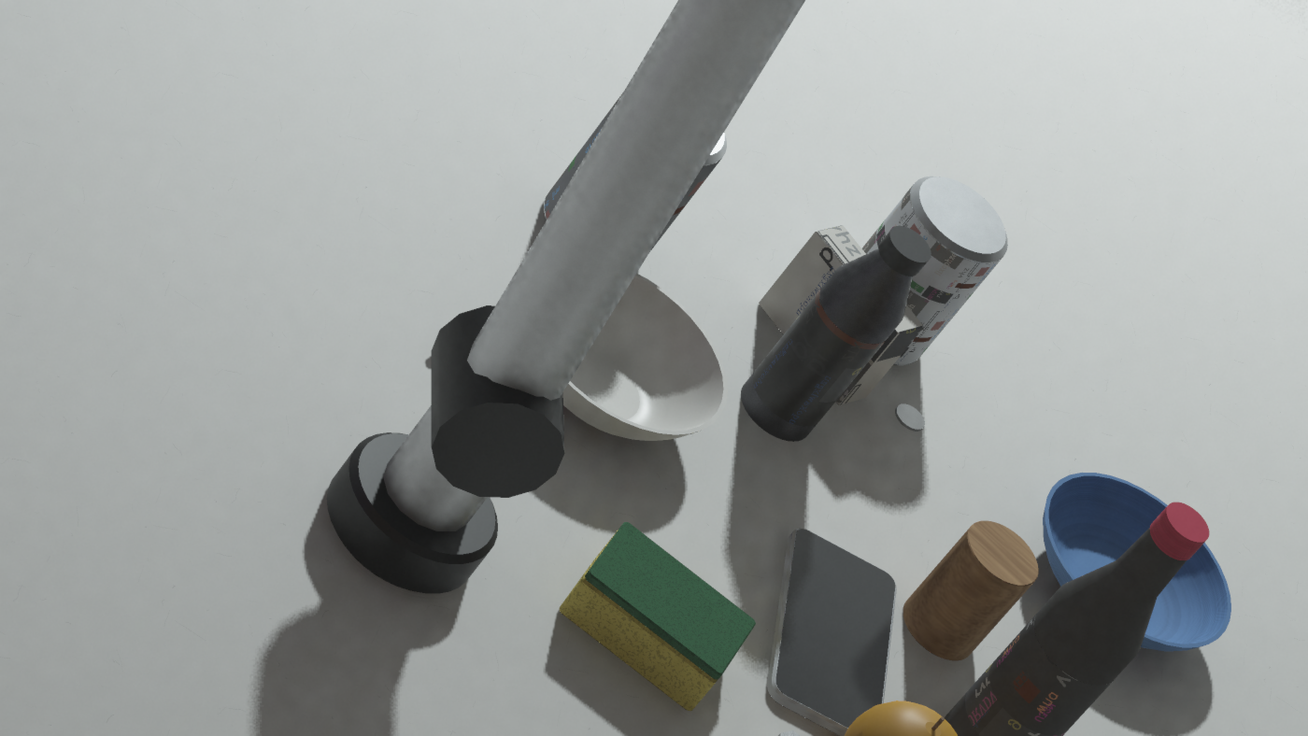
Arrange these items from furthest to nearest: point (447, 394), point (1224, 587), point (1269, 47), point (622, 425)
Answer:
1. point (1269, 47)
2. point (1224, 587)
3. point (622, 425)
4. point (447, 394)

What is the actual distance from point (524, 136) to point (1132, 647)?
55.8 cm

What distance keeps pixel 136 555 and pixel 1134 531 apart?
0.78m

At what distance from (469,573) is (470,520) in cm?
3.0

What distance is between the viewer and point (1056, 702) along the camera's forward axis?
2.98 m

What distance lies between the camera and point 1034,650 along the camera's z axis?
2.97 metres

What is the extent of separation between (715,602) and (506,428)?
222 millimetres

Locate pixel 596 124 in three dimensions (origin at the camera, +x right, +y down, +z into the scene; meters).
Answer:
(-0.037, -0.159, 3.299)

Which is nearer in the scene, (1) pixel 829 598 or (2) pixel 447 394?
(2) pixel 447 394

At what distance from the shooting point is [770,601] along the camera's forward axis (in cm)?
305.6

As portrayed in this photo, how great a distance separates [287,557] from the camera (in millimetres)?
2851

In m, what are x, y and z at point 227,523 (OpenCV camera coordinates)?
(-0.240, 0.087, 2.844)

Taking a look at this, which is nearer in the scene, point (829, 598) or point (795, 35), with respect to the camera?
point (829, 598)

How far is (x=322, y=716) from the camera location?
277.7 cm

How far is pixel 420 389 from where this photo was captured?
118.76 inches

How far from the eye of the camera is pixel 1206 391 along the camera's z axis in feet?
11.38

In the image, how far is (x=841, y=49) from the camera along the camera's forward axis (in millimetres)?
3517
